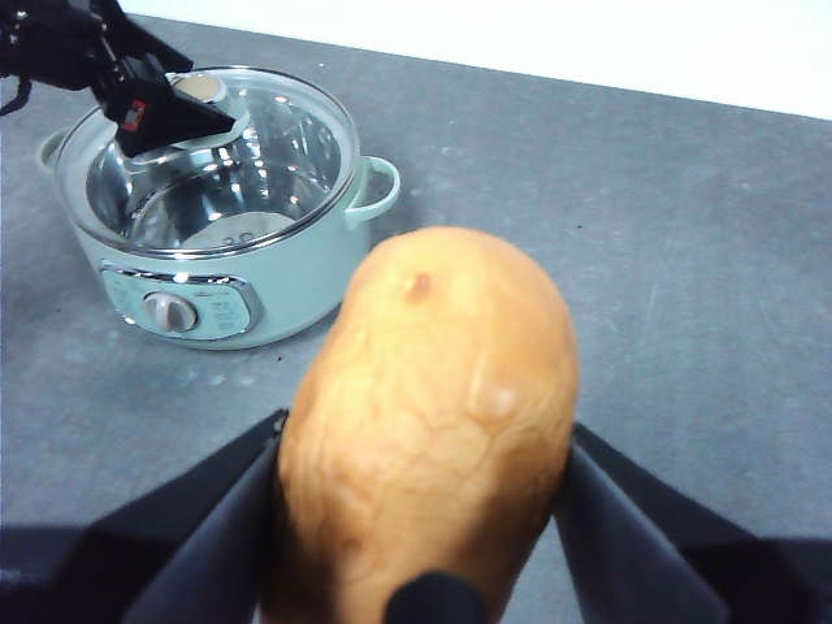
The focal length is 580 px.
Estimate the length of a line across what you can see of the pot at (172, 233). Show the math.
Real size ~ 22.9 cm
Edge pixels: (92, 267), (358, 148)
Apparent size = sqrt((358 - 92)**2 + (267 - 148)**2) = 291 px
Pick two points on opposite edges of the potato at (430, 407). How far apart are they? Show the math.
Real size ~ 5.9 cm
Edge pixels: (403, 583), (458, 228)
Apparent size = sqrt((458 - 403)**2 + (583 - 228)**2) = 359 px
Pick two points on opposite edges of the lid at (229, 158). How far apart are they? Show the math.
Real size ~ 23.7 cm
Edge pixels: (63, 196), (354, 130)
Apparent size = sqrt((354 - 63)**2 + (196 - 130)**2) = 298 px
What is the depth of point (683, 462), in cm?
48.3
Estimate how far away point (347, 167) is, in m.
0.493
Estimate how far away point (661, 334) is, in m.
0.561
